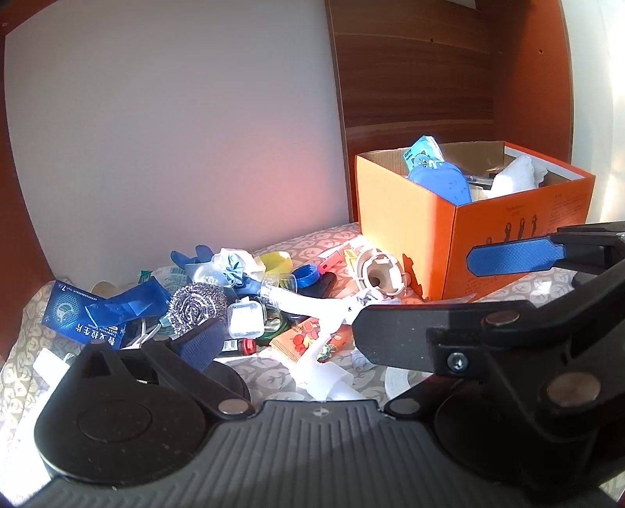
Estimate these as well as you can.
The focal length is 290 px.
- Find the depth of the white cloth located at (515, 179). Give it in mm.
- 324 millimeters.
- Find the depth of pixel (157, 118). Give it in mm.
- 294 millimeters.
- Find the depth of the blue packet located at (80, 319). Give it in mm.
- 211 millimeters.
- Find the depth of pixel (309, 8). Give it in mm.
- 286 millimeters.
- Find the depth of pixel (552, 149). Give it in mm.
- 345 millimeters.
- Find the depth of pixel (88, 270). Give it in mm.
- 335 millimeters.
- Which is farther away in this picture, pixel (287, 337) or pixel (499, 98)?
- Pixel (499, 98).
